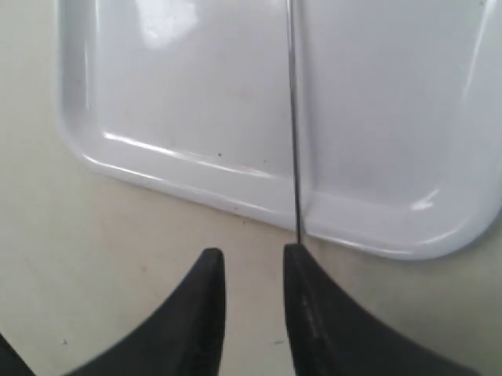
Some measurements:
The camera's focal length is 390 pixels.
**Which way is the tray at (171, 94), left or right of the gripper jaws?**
left

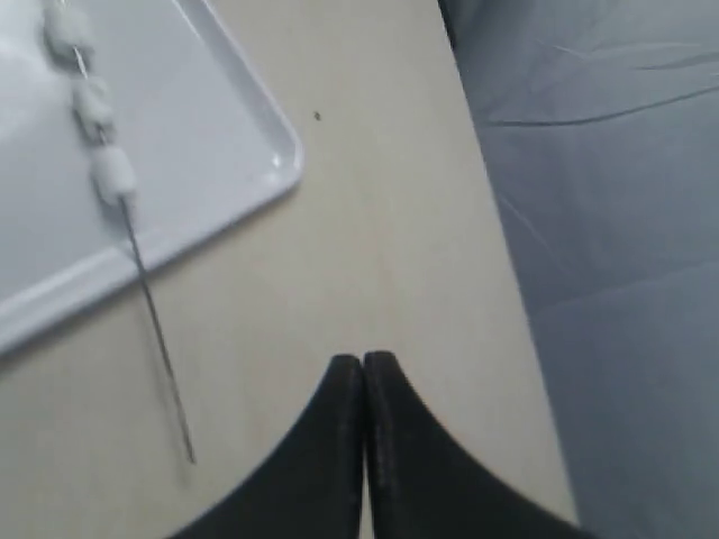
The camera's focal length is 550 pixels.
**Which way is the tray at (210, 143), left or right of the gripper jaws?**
left

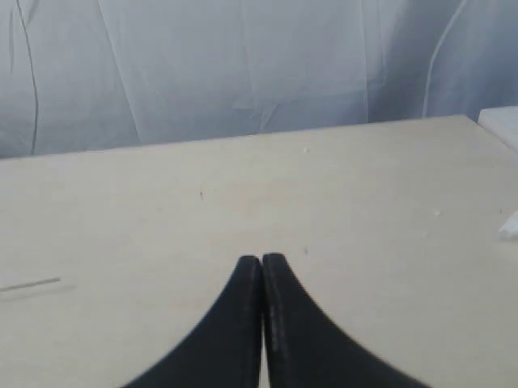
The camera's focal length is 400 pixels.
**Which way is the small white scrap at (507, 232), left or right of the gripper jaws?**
right

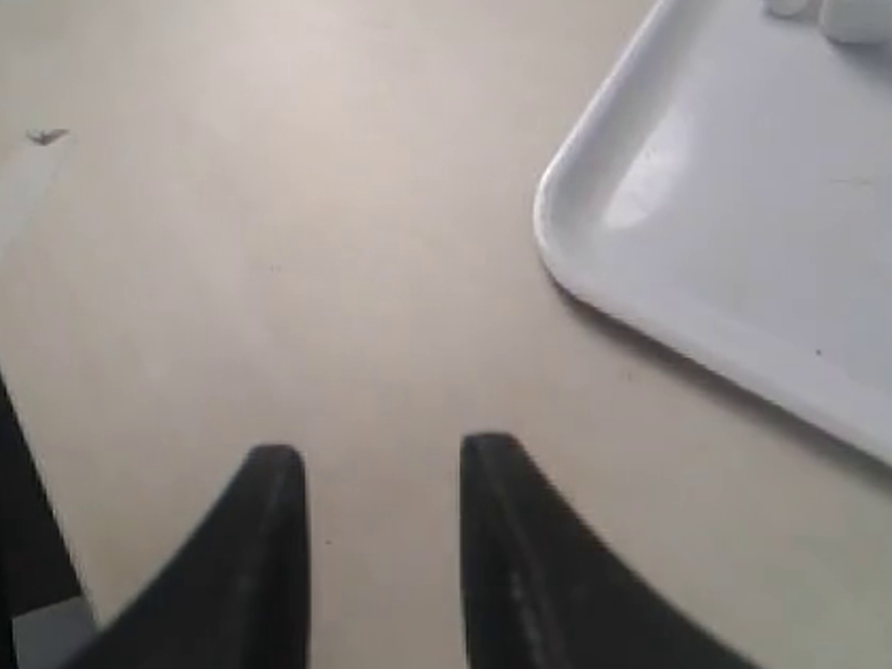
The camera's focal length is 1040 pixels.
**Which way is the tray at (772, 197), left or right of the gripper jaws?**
right

